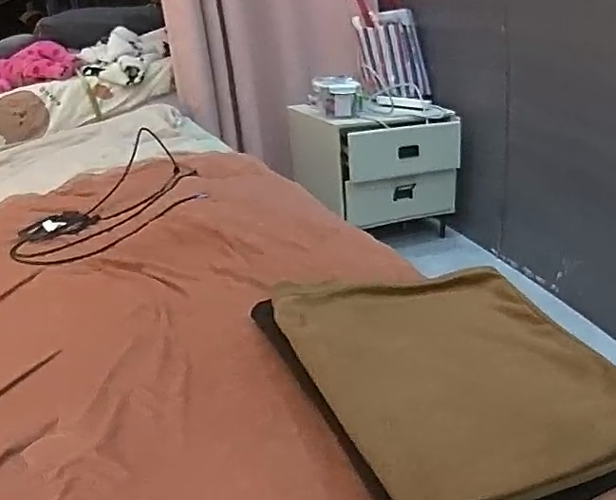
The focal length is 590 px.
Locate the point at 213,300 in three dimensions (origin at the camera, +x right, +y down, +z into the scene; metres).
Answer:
(-0.092, 0.048, 0.584)

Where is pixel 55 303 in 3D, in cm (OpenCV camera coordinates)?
(-25.9, 5.1, 59.0)

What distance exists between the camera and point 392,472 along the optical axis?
1.093 feet

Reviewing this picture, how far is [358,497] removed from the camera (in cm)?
36.0

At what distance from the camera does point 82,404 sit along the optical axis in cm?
43.7

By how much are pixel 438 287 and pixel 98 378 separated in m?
0.30

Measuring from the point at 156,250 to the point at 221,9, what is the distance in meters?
0.87

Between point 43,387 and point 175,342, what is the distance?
4.78 inches

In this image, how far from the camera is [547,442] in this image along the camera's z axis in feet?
1.15

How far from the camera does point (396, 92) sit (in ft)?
4.94

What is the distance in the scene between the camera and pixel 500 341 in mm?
457

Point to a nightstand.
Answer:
(391, 163)

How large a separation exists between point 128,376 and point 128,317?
9.6 cm

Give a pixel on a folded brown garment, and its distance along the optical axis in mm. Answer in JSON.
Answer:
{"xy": [458, 380], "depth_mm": 411}

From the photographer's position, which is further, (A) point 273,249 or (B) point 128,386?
(A) point 273,249

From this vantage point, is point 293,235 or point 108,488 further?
point 293,235

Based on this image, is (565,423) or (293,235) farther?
(293,235)

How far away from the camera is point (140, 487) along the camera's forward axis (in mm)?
363

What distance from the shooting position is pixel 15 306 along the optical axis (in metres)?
0.59
